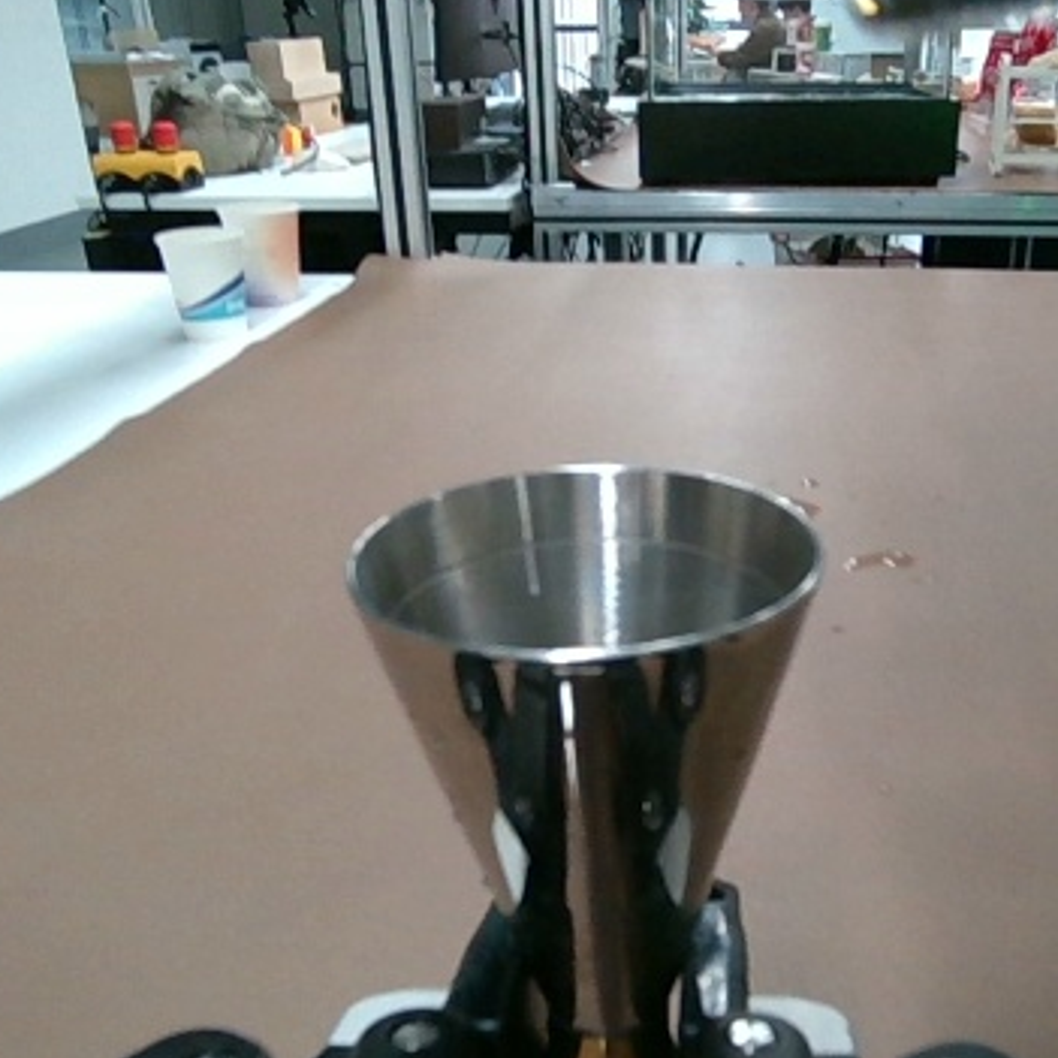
Suppose a fan blew on the cup from the side that faces away from the centre of the picture. Which way would it get pushed, left or right?
Answer: Right
In a Ken Burns effect going from the conical metal jigger to the cup, does the view drift right or left?
Answer: Left
With y pointing up, when moving the mouse from the conical metal jigger to the cup, is the vertical offset positive or negative?
Answer: Positive
Suppose a leash fixed at the camera lets a toy go as far as the cup at most. Could the toy get to the conical metal jigger?
Answer: Yes
Which of the cup or the conical metal jigger could the wrist camera touch with a longer straight move?
Answer: The cup
